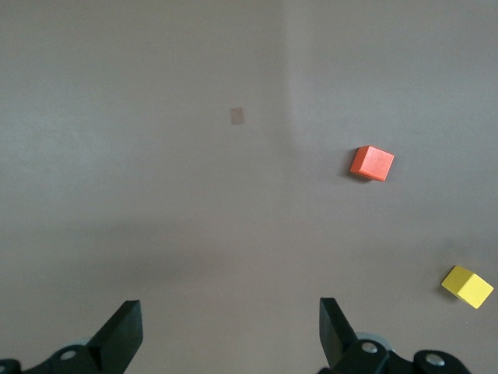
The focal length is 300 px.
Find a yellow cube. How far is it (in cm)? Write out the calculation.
Position in the image: (464, 284)
Edge pixels: (459, 297), (476, 274)
Apparent size = sqrt((476 - 459)^2 + (297 - 274)^2) = 29 px
Real size: about 5.3 cm
Distance from the camera = focal length * real size / apparent size = 300 * 5.3 / 29 = 54.8 cm
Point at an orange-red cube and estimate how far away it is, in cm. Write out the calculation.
Position in the image: (372, 161)
Edge pixels: (356, 156), (388, 169)
Apparent size = sqrt((388 - 356)^2 + (169 - 156)^2) = 35 px
Real size: about 5.9 cm
Distance from the camera = focal length * real size / apparent size = 300 * 5.9 / 35 = 50.6 cm
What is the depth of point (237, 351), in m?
0.589
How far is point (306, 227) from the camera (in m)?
0.573
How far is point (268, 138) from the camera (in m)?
0.556
